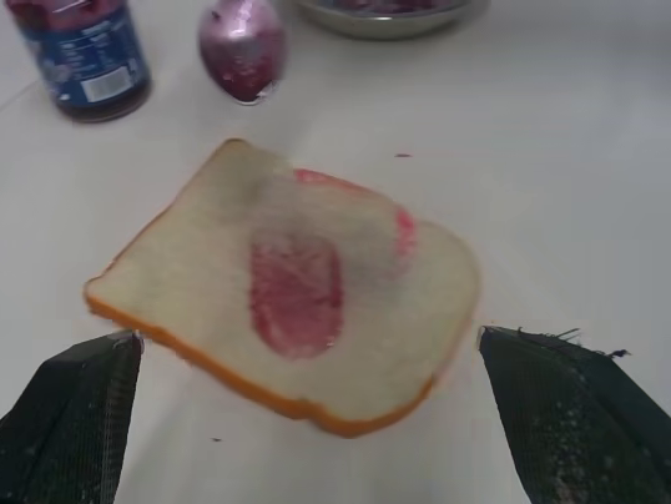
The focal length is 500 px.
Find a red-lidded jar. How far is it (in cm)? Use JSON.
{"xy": [81, 43], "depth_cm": 23.6}
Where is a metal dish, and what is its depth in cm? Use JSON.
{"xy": [362, 25], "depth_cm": 28.1}
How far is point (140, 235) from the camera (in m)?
0.210
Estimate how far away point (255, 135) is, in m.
0.258
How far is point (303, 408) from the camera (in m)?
0.165
